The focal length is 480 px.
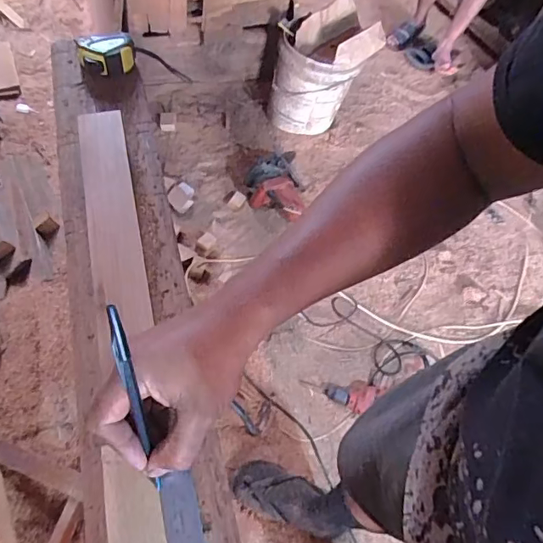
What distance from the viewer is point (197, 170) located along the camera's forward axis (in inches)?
67.02

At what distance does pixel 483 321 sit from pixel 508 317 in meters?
0.084

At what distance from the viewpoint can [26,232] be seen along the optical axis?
1.252 m

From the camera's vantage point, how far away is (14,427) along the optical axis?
935mm

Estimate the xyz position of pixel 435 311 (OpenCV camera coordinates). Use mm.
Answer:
(507, 121, 1585)

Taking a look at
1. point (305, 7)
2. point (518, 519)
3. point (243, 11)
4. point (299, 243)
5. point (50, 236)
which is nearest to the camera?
point (518, 519)

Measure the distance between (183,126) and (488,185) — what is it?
1.536m

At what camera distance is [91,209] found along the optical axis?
532 millimetres

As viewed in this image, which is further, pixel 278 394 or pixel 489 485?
pixel 278 394

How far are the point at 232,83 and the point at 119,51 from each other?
1408 mm

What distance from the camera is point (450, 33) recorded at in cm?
209.9

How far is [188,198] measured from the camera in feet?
5.236

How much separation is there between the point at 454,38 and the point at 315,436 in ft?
5.867

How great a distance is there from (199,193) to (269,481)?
928 millimetres

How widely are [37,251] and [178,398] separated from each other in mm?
1083

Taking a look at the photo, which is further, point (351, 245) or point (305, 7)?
point (305, 7)

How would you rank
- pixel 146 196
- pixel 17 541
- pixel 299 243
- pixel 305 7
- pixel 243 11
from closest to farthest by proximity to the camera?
pixel 299 243 → pixel 146 196 → pixel 17 541 → pixel 243 11 → pixel 305 7

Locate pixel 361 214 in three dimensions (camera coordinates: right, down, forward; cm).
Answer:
(6.9, -4.6, 38.3)

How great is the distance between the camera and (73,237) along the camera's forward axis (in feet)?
1.765

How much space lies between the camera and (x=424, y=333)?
5.034ft

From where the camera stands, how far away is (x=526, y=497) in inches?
10.97

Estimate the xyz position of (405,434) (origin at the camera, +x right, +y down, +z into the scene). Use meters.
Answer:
(0.148, 0.182, 0.575)
